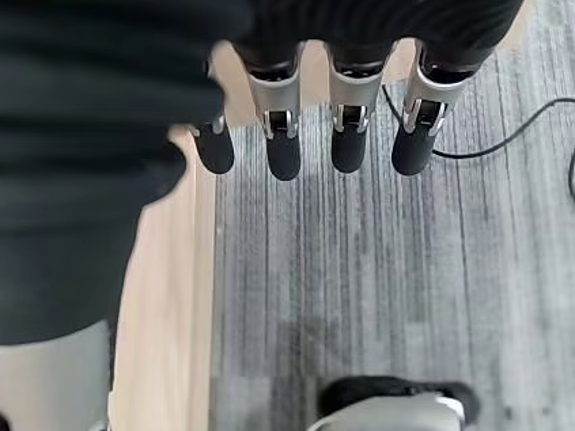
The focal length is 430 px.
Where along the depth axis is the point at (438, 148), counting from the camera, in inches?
Approximately 24.0in.
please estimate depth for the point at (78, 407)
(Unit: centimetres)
Maybe 5.6cm.
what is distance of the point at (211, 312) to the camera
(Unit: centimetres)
The camera is 57.4cm from the point at (211, 312).
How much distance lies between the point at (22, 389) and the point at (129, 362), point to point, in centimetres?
Around 52.0cm.
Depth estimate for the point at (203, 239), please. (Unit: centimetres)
Approximately 57.9cm.
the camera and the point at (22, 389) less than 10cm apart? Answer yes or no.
yes
